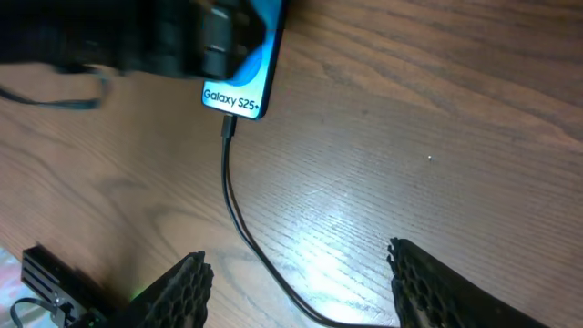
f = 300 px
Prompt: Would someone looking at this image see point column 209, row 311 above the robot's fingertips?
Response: No.

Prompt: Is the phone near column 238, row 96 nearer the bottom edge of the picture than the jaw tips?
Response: No.

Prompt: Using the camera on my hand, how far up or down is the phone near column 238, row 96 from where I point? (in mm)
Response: 11 mm up.

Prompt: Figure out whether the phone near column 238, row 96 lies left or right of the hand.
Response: Left.

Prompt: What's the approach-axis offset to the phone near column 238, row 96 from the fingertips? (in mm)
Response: 212 mm.

